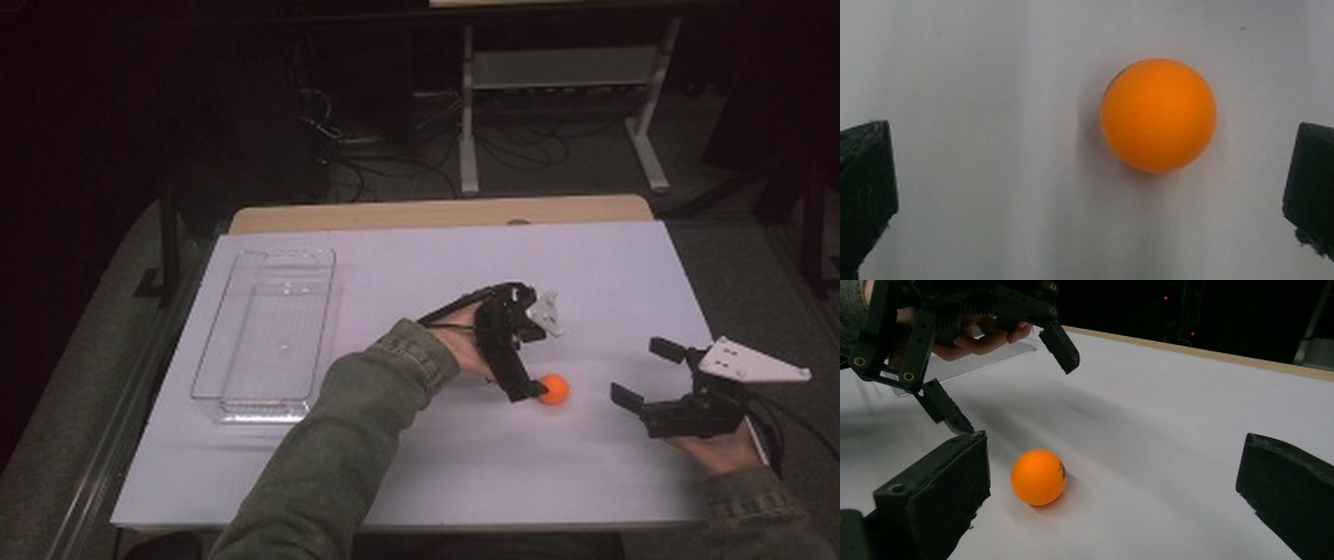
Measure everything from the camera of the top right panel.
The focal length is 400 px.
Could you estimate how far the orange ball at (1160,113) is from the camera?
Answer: 128 mm.
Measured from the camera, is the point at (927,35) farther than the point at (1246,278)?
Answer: Yep.
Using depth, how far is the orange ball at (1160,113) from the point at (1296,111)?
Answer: 71 mm.
